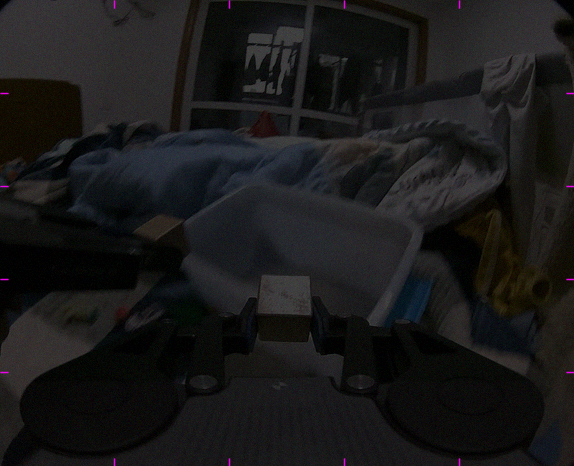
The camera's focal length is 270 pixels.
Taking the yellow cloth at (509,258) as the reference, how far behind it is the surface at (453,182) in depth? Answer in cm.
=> 8.2 cm
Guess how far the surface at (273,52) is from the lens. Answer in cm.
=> 205.5 cm
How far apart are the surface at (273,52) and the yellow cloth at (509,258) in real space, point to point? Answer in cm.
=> 254.5 cm
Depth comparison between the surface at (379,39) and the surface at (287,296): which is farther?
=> the surface at (379,39)
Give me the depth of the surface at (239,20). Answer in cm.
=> 187.2 cm
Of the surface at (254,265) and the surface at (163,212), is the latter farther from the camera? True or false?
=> false
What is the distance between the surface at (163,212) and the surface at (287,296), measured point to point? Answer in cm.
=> 32.5 cm
